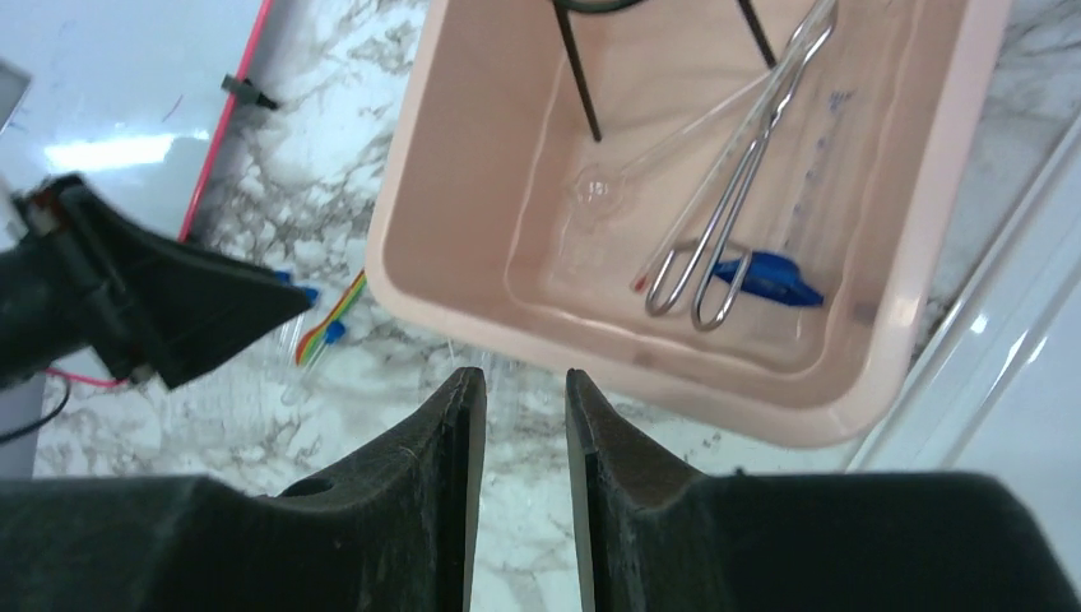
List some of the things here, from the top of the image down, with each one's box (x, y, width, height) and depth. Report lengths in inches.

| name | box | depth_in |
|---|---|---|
| metal tongs | [645, 0, 193, 332] | 12.0 |
| white board | [0, 0, 272, 237] | 17.9 |
| blue plastic object | [713, 251, 112, 56] | 10.5 |
| glass stirring rod | [282, 320, 65, 85] | 17.9 |

